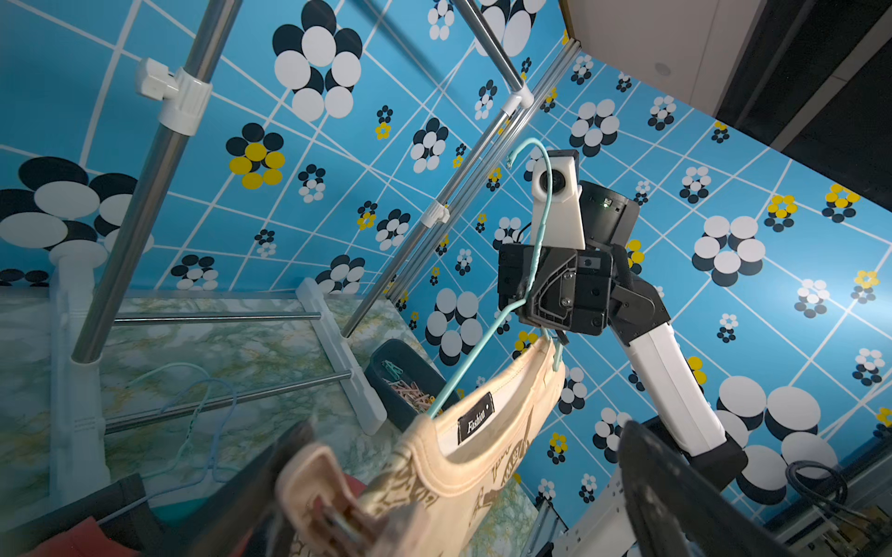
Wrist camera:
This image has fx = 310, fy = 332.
1. Estimate the distance from the fingertips to the beige clothespin at (314, 492). Answer in a sentence.
Distance is 4.3 cm.
